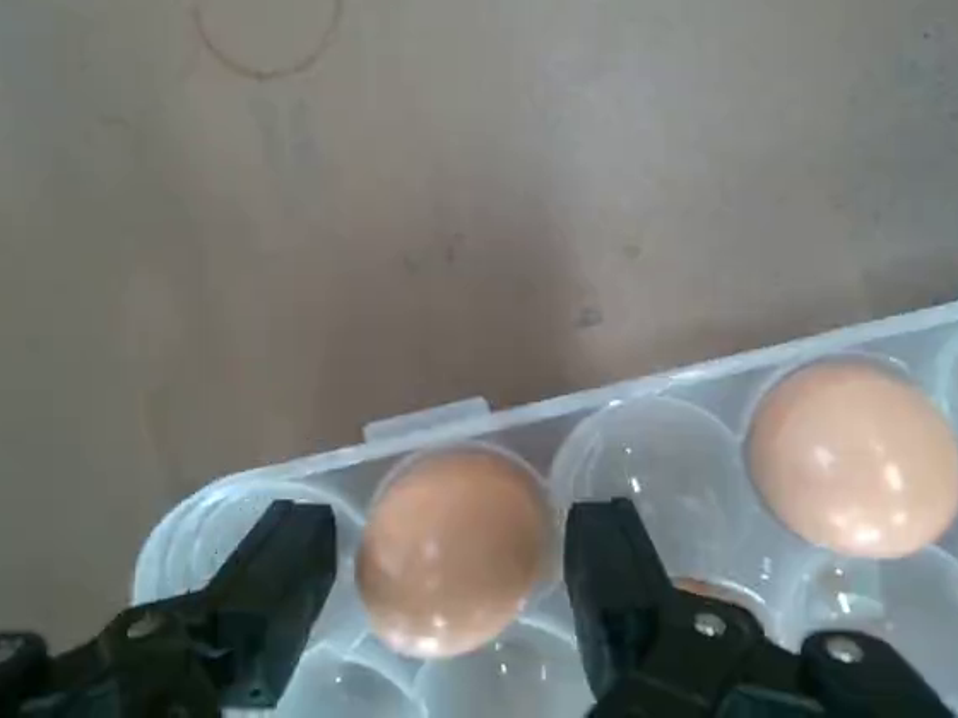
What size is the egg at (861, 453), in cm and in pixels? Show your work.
Physical size ≈ 4.1 cm
Edges: (805, 537), (908, 384)
Apparent size = √((908 - 805)² + (537 - 384)²) = 184 px
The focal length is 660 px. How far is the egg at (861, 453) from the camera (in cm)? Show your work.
Distance = focal length · physical size / apparent size = 660 · 4.1 / 184 = 14.7 cm
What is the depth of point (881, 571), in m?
0.169
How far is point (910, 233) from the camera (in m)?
0.182
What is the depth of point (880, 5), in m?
0.177
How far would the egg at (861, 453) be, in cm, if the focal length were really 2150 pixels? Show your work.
Distance = focal length · physical size / apparent size = 2150 · 4.1 / 184 = 47.9 cm
